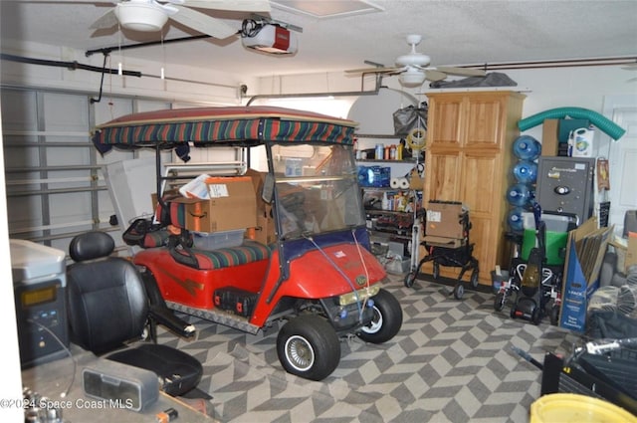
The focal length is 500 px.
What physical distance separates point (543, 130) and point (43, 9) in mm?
5529

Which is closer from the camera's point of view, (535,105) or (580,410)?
(580,410)

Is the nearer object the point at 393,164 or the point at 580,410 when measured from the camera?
the point at 580,410

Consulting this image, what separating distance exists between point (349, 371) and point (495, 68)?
15.5ft

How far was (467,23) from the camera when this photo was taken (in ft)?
14.5

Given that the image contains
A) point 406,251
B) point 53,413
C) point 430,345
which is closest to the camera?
point 53,413

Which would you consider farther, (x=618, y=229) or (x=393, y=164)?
(x=393, y=164)

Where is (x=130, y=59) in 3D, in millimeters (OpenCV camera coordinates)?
(-2664, -2162, 7070)

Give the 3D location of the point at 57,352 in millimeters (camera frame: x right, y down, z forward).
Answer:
(-1023, 553, 1949)

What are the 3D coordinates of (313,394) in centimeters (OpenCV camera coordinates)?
(-4, 134, 363)

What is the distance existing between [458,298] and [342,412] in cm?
294

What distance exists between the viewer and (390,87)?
7.65 m

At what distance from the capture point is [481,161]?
20.8ft

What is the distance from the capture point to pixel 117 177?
6.04 meters

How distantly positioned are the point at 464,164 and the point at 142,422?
5.65 meters

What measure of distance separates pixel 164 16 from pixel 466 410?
3.23 metres

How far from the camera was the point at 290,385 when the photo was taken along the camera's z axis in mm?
3756

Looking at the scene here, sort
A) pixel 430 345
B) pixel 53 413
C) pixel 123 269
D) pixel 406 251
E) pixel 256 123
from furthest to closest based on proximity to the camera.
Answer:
pixel 406 251
pixel 430 345
pixel 256 123
pixel 123 269
pixel 53 413

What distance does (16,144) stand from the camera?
236 inches

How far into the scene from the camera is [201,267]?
4.49 meters

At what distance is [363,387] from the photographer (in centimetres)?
378

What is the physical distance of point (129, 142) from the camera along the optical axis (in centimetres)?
493

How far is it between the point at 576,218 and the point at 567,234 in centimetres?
54
